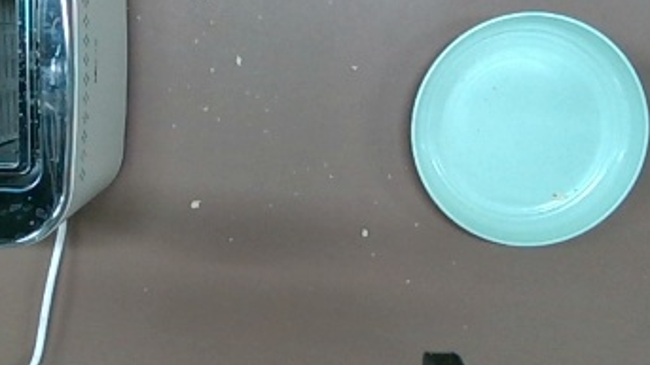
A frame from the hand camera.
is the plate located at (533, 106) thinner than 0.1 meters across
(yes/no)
No.

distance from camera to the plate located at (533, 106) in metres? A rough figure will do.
0.63 meters.

